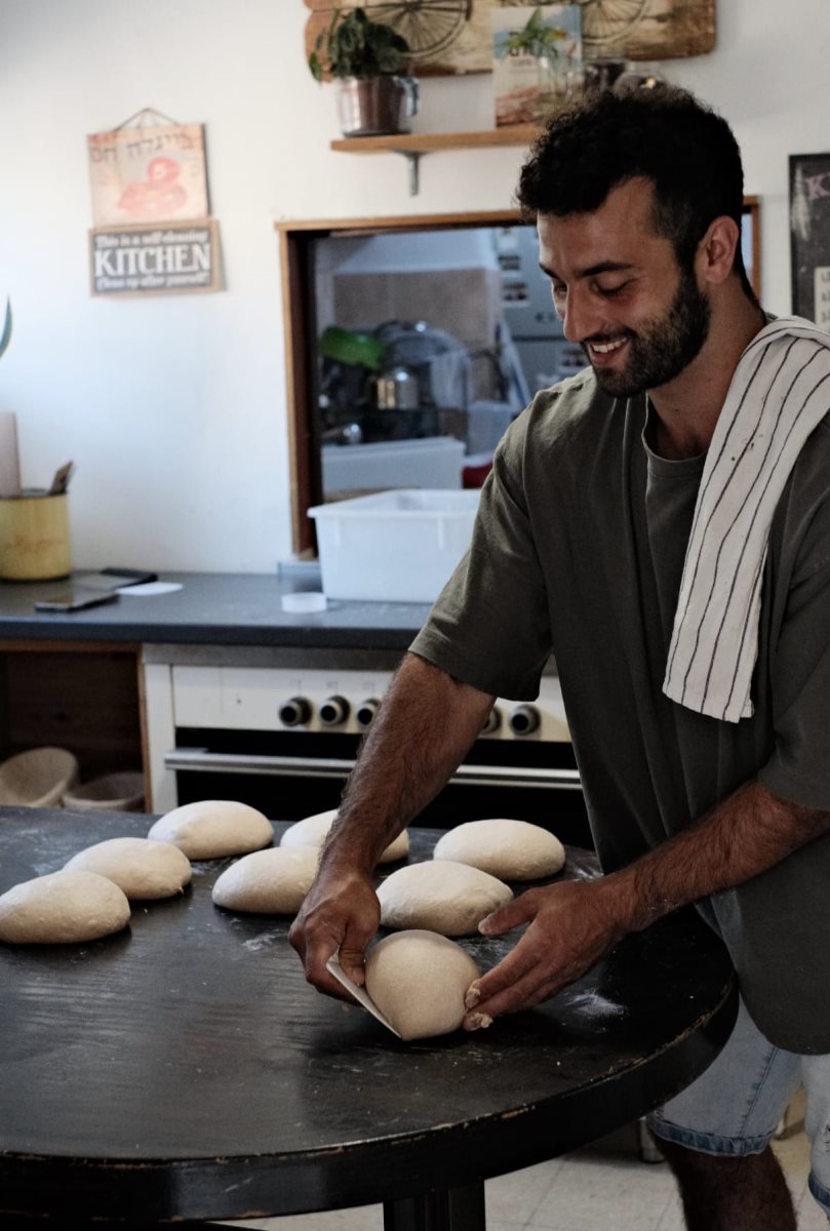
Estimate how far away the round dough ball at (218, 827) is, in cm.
188.4
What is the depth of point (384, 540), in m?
3.027
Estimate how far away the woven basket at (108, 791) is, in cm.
334.8
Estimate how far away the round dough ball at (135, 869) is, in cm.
172.7
